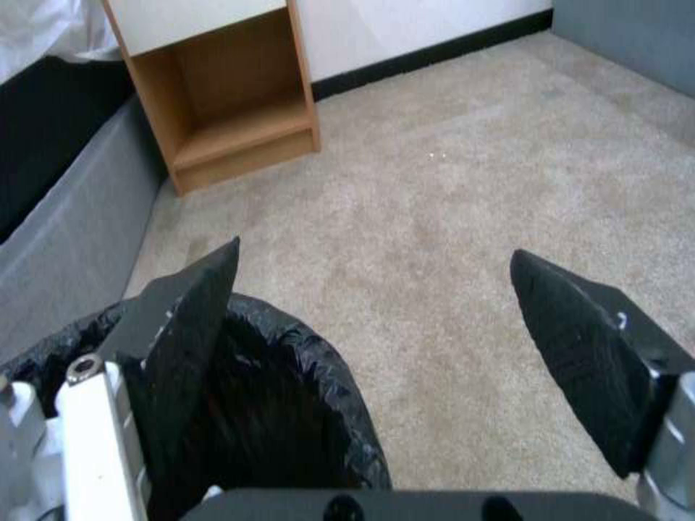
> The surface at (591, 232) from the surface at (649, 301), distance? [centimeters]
about 12.6 cm
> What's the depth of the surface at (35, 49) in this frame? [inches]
about 23.0 in
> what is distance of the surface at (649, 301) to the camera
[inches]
about 18.5 in
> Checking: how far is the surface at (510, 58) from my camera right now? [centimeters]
about 111.8 cm
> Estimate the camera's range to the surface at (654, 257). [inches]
about 20.2 in
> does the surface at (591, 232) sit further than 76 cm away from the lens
no
